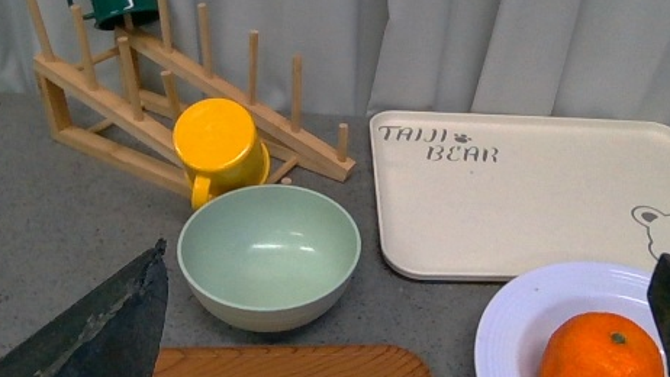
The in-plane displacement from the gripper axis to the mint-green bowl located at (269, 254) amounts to 7.8 centimeters to the left and 24.3 centimeters down.
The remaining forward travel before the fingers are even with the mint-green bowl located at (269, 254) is 30.8 centimeters.
